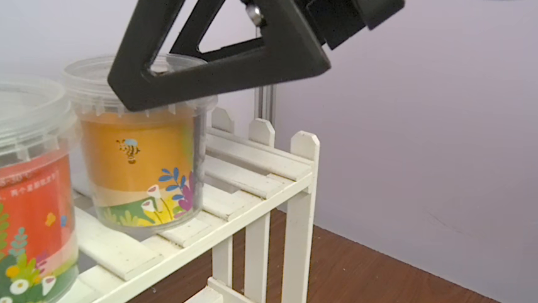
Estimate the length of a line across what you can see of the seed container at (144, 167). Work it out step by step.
Physical size ≈ 5.1 cm
Opposite edges: (83, 156), (199, 128)
Size in pixels = √((199 − 83)² + (156 − 128)²) = 119 px
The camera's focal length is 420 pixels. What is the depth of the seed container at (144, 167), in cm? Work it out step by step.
Distance from the camera = focal length × physical size ÷ size in pixels = 420 × 5.1 ÷ 119 = 18.0 cm
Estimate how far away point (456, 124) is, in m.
0.62
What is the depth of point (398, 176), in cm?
69.4
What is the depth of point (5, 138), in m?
0.12
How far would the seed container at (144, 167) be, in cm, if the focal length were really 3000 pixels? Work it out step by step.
Distance from the camera = focal length × physical size ÷ size in pixels = 3000 × 5.1 ÷ 119 = 128.6 cm
